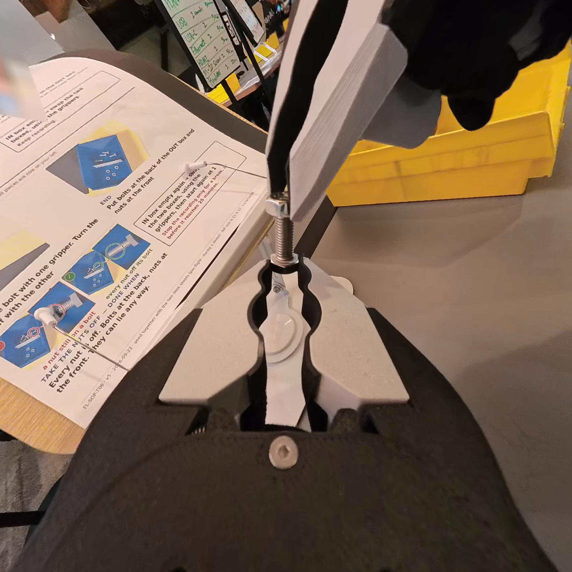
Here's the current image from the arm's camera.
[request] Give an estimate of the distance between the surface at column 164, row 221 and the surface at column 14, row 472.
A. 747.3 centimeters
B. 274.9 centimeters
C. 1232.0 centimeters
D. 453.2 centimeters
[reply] B
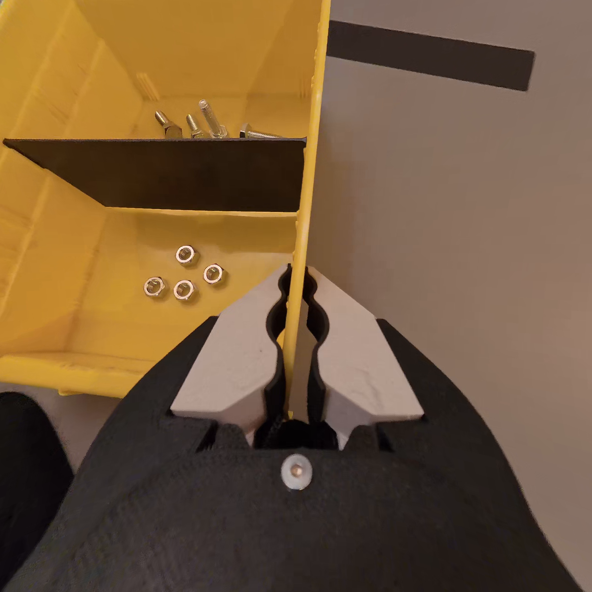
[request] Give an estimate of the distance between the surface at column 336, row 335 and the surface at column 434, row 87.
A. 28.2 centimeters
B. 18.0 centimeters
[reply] A
